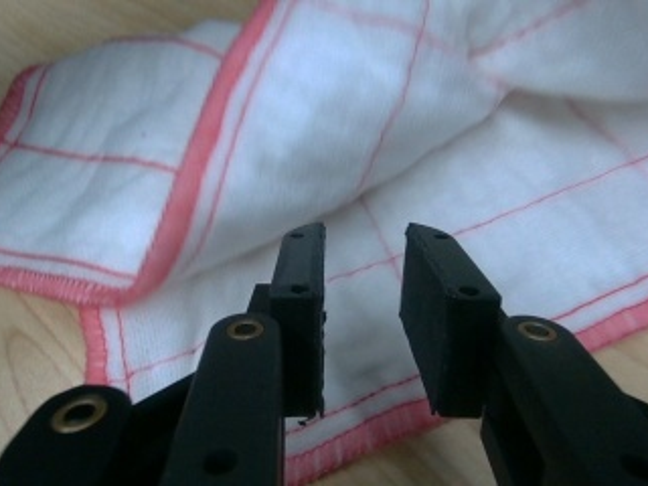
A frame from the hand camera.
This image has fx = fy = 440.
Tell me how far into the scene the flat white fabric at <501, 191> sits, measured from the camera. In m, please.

0.150

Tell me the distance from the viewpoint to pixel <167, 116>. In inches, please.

5.5

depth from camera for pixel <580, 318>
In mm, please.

125

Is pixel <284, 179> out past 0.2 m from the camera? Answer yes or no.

No.

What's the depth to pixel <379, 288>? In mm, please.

132

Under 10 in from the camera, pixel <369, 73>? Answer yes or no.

Yes.

